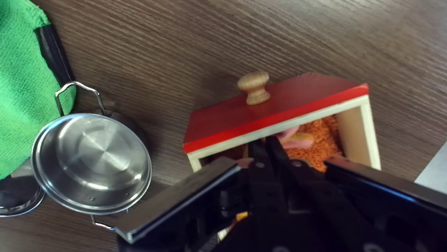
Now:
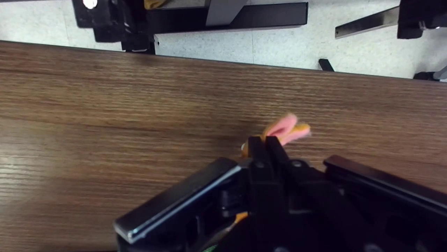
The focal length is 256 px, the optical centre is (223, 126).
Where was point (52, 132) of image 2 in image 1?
out of view
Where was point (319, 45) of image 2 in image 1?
out of view
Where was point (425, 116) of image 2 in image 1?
out of view
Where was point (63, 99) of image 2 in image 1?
out of view
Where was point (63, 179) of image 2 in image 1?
out of view
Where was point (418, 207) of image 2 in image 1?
on the gripper
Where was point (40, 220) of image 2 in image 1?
out of view
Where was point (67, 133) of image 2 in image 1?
out of view
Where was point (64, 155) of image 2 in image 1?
out of view
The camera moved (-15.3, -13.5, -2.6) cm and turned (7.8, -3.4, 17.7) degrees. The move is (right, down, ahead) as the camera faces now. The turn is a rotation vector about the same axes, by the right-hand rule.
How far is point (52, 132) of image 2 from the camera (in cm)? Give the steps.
Same point in image 1: out of view, so can't triangulate
Depth by eye ≈ 21.1 cm
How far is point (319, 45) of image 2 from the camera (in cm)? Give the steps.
Same point in image 1: out of view, so can't triangulate
Depth by eye ≈ 84.2 cm
